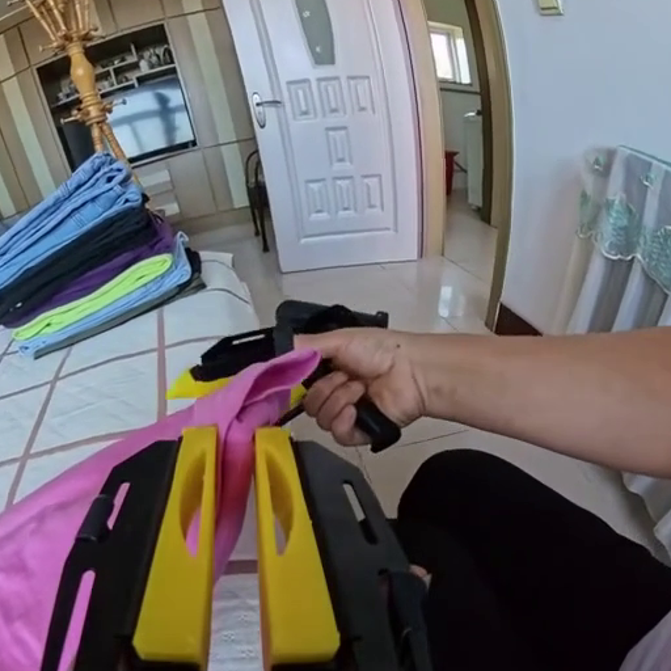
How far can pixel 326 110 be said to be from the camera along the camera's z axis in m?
2.080

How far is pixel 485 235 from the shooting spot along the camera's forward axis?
10.619 feet

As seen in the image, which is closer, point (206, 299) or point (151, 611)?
point (151, 611)

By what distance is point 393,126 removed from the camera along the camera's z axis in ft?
7.156

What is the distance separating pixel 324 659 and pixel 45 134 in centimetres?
438.5

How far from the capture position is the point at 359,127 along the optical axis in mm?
2159

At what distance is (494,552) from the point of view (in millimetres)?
298

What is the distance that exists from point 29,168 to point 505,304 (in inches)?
166.09

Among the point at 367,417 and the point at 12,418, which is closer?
the point at 367,417

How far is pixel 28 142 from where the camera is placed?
2.671m

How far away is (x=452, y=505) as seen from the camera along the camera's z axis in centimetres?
35.0

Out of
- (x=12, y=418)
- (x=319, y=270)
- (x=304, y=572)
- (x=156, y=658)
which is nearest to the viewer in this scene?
(x=156, y=658)

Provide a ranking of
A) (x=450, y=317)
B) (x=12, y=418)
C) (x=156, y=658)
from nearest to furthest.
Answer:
(x=156, y=658) < (x=12, y=418) < (x=450, y=317)

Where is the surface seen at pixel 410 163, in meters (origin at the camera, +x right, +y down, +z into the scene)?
(0.520, -1.096, 2.312)

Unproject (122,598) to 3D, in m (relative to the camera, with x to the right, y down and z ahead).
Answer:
(-0.039, 0.049, 0.049)

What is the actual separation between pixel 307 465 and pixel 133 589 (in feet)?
0.190

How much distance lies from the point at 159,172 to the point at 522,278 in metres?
3.120

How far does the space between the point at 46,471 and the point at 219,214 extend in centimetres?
353.2

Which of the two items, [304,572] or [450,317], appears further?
[450,317]

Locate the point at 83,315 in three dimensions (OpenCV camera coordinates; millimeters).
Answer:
(-492, -66, 627)

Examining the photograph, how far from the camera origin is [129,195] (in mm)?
621

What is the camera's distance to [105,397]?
0.459 metres

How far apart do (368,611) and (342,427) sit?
0.693 ft
